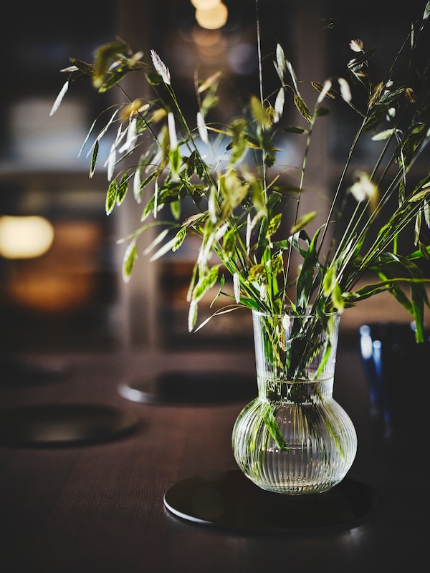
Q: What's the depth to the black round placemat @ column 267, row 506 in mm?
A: About 1068 mm from the camera.
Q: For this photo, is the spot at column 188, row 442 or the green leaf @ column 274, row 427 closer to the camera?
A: The green leaf @ column 274, row 427 is closer to the camera.
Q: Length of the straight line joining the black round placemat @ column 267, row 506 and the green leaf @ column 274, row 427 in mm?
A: roughly 80 mm
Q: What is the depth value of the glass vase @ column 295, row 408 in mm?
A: That's 1076 mm.
